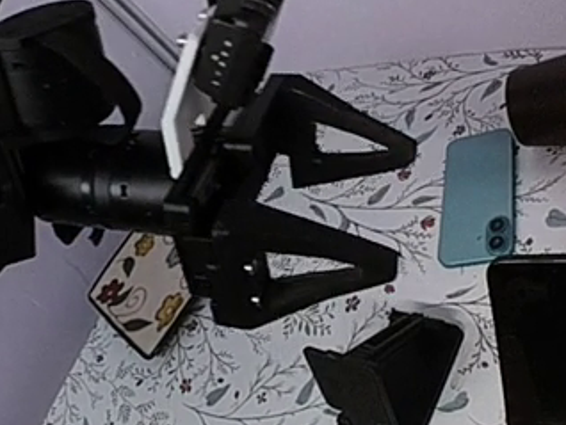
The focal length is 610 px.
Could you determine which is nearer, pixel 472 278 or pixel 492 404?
pixel 492 404

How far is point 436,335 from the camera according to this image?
473 mm

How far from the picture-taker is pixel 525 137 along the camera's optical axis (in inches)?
20.00

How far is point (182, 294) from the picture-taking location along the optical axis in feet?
2.31

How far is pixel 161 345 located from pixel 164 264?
0.13m

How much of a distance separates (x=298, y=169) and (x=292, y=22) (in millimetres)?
473

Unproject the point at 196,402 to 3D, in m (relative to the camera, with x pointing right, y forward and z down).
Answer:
(-0.089, 0.606, 0.198)

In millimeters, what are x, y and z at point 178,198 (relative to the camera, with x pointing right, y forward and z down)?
(-46, 266, -6)

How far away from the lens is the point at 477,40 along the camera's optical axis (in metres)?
0.64

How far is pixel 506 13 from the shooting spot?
0.59m

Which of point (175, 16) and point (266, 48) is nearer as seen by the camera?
point (266, 48)

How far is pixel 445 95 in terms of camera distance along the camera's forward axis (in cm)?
65.0

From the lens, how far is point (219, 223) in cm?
24.8

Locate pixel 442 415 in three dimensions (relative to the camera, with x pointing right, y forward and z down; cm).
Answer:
(12.6, 44.5, 15.7)

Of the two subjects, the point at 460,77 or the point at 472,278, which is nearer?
the point at 472,278

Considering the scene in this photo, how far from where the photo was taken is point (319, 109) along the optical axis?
31.7 centimetres

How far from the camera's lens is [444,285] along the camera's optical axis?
1.689 feet

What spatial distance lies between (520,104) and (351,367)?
272 millimetres

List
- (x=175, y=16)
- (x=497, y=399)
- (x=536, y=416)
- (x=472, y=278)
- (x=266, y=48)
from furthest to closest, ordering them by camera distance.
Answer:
(x=175, y=16) > (x=472, y=278) > (x=497, y=399) > (x=536, y=416) > (x=266, y=48)

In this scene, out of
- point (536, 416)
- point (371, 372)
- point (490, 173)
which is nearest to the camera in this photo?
point (536, 416)

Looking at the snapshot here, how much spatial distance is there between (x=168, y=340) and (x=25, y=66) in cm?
47.5

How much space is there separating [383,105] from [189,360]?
1.207 ft

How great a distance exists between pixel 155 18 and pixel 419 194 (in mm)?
519
